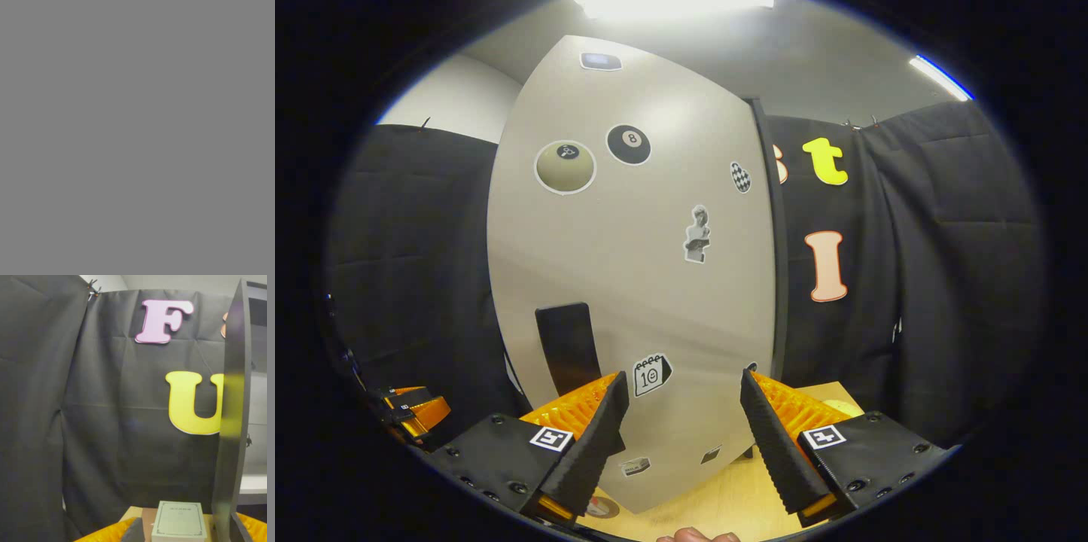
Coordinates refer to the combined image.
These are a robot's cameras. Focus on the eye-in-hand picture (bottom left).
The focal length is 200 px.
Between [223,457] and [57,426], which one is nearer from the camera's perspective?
[223,457]

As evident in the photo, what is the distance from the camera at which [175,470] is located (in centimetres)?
85.6

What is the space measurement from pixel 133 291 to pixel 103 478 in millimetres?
1181

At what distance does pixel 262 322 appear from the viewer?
0.606 m

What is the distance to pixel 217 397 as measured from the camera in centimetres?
84.7

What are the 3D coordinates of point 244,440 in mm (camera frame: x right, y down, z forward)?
(241, 81, 385)

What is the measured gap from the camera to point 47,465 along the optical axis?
0.813 meters

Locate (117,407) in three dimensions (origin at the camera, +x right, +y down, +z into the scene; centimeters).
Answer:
(-7.6, -0.5, 94.3)

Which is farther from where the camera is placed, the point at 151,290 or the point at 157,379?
the point at 151,290

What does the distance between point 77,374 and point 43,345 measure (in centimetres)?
24.9

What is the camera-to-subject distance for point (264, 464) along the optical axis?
0.570 meters

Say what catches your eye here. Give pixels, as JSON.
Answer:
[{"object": "dark cabinet", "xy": [233, 398]}]

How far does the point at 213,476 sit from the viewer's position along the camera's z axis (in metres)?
0.817

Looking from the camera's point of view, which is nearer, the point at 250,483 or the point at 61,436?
the point at 250,483

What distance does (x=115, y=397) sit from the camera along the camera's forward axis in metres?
0.949

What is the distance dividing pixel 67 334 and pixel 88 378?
30.3 centimetres

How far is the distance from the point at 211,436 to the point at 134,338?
26.53 inches

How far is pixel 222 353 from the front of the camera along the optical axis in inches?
34.93
